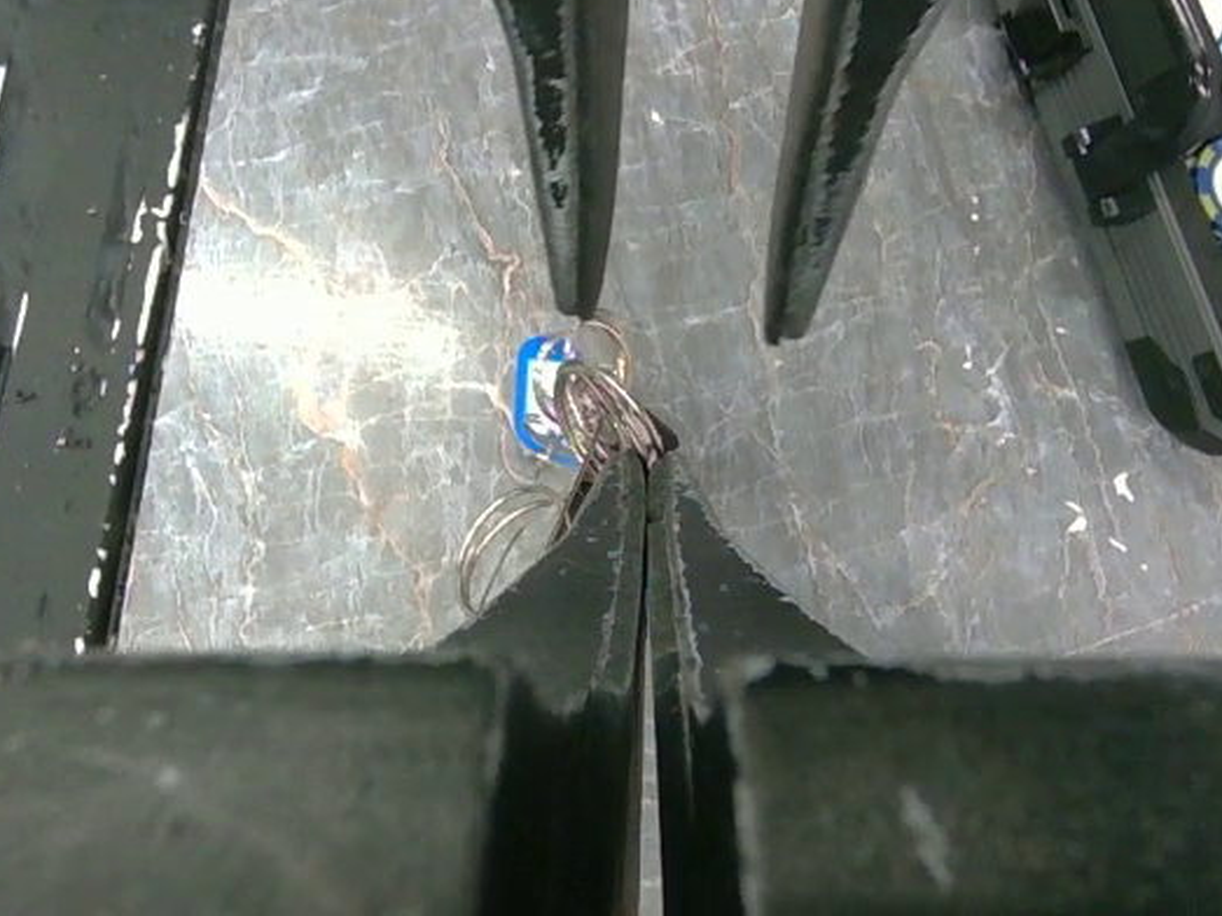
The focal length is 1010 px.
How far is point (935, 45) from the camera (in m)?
0.413
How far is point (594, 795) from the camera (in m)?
0.051
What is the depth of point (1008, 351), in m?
0.388
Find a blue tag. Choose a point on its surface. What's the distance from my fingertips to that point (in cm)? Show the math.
Where the fingertips would meet: pixel (647, 472), depth ≈ 15.0 cm
Blue tag: pixel (543, 354), depth ≈ 35.0 cm
Forward = object depth - fingertip depth = 35.0 - 15.0 = 20.0 cm
Right of the fingertips ≈ -3.8 cm
Down from the fingertips ≈ -1.8 cm
Total distance = sqrt(forward^2 + right^2 + down^2) = sqrt(20.0^2 + (-3.8)^2 + (-1.8)^2) = 20.4 cm
